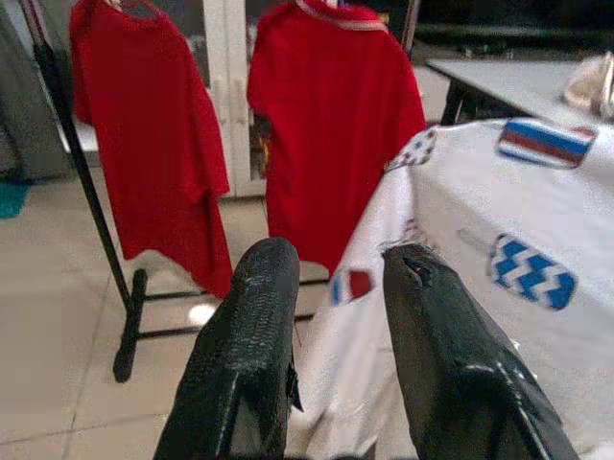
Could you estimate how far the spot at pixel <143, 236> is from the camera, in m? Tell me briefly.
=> Depth: 0.980 m.
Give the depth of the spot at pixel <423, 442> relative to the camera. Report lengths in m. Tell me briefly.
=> It's 0.068 m away.
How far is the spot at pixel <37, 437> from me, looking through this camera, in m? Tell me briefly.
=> Close to 0.847 m.
